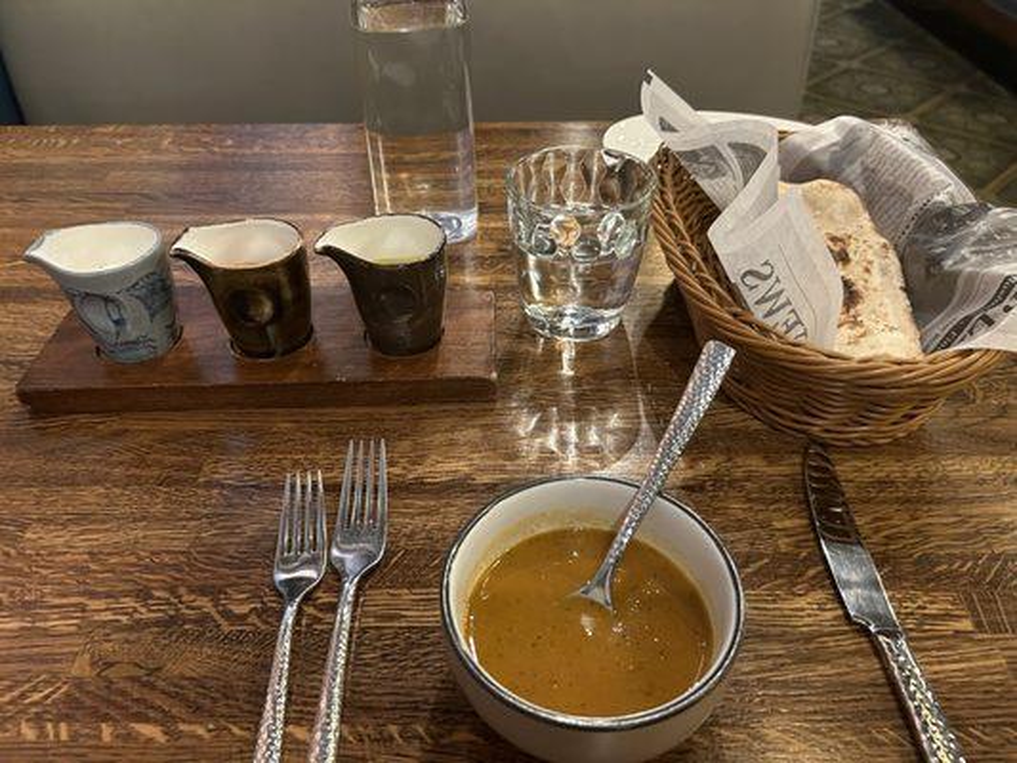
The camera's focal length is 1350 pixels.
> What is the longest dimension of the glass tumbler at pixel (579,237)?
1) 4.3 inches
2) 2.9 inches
1
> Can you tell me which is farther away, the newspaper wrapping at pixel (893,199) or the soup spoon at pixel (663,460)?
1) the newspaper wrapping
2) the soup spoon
1
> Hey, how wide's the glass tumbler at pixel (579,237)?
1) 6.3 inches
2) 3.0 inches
2
